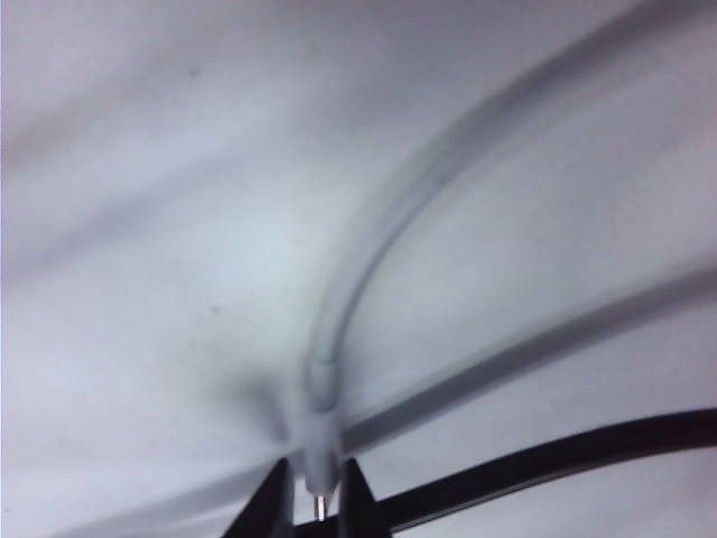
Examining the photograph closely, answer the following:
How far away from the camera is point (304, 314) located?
9.5 centimetres

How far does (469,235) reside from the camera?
92 millimetres

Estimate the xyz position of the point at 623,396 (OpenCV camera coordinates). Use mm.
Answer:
(60, 30, 118)

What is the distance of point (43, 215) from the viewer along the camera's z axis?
7.9cm

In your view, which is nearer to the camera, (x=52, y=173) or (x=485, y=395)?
(x=52, y=173)

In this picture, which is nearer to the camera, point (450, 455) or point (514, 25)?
point (514, 25)

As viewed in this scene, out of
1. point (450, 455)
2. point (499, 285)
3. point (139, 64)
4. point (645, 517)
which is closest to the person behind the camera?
point (139, 64)

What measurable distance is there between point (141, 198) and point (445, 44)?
2.04 inches

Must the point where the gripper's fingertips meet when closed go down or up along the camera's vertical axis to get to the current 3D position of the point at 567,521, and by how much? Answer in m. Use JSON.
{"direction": "down", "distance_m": 0.032}

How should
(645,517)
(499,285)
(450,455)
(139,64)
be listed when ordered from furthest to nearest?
(645,517) → (450,455) → (499,285) → (139,64)

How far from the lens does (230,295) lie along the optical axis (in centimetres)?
9.1

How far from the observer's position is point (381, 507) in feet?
0.383

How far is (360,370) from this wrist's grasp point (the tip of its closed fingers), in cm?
2.0

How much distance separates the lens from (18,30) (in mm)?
67

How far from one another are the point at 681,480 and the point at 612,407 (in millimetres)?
42

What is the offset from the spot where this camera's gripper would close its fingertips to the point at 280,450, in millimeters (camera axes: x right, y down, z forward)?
(-9, 2, 15)

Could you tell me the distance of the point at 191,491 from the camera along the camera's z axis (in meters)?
0.113

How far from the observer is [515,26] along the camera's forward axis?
0.248 ft

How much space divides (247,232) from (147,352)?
3.1cm

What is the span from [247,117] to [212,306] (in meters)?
0.034

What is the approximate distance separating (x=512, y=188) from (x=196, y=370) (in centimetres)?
6.7

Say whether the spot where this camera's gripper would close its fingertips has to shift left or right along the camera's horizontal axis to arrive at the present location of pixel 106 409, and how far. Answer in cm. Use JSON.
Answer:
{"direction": "left", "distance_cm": 4.1}

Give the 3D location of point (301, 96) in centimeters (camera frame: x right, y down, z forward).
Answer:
(-0.9, -2.5, 7.6)

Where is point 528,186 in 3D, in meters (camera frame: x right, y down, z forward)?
(0.028, -0.014, 0.089)

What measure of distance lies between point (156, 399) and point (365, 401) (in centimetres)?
4.2

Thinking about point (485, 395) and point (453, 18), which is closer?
point (453, 18)

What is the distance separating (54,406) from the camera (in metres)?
0.097
